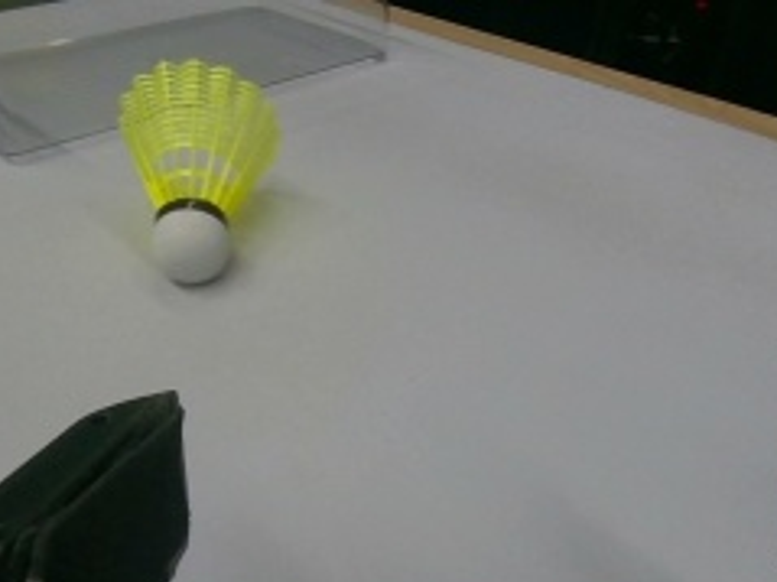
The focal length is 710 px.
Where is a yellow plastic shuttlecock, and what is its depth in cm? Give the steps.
Location: (199, 118)
Endpoints: (144, 182), (274, 149)
Apparent span = √((274 - 144)² + (182 - 149)²) = 134 px
Real span ≈ 5.4 cm
Depth = focal length · real span / apparent span = 710 · 5.4 / 134 = 28.6 cm
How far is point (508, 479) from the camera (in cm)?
20.0
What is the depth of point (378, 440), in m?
0.209
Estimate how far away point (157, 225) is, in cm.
25.2
